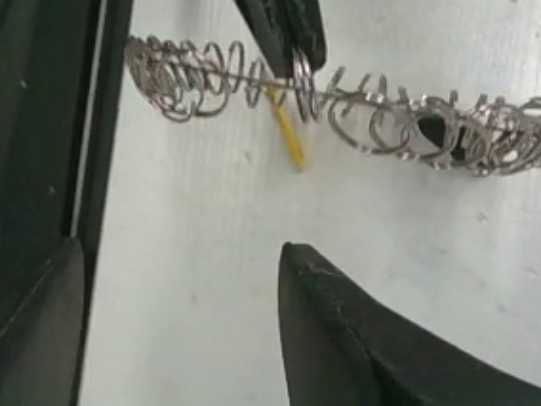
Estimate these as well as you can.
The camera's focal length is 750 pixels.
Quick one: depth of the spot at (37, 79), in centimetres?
~41.3 centimetres

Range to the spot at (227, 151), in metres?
~0.393 metres

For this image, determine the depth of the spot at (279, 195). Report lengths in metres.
~0.388 metres

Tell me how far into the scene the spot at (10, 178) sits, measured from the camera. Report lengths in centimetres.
~41.6 centimetres

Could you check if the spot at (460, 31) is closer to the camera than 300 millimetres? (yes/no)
no

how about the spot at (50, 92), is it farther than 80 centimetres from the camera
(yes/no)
no

